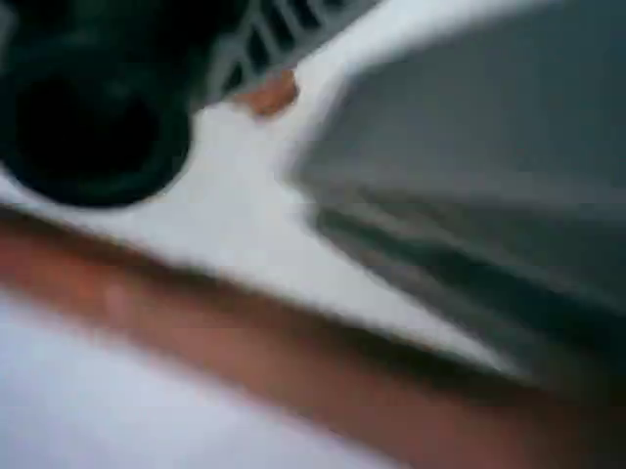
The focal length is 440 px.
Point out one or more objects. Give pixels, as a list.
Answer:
- dark bore (93, 121)

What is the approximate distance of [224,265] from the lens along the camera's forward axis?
30.9cm
